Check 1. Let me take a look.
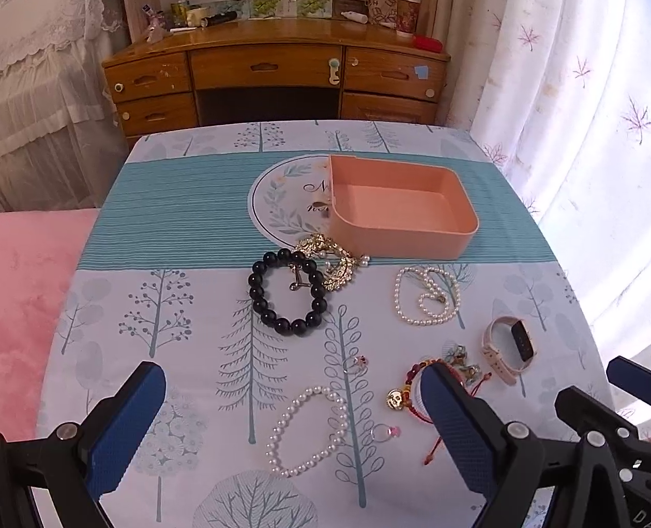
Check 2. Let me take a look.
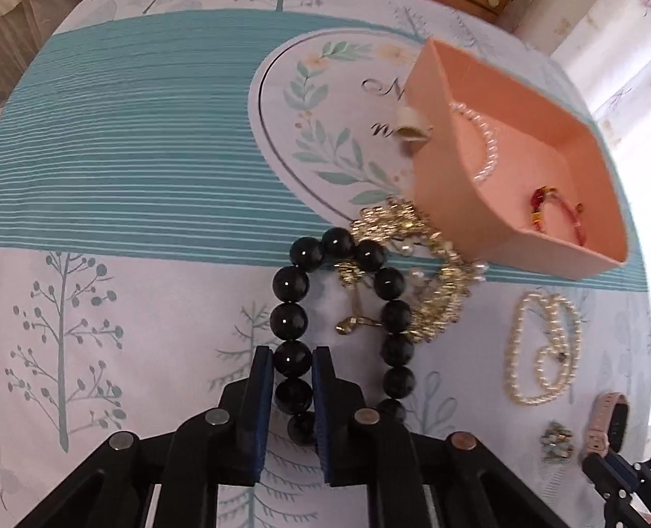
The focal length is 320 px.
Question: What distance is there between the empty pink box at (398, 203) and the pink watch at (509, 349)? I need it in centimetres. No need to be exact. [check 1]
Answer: 23 cm

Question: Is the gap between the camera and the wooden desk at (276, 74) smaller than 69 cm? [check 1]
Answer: No

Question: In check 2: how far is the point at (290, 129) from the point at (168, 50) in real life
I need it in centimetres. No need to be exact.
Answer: 13 cm

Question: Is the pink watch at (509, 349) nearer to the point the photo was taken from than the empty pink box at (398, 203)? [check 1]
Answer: Yes

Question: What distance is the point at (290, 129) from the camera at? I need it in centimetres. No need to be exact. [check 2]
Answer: 17 cm

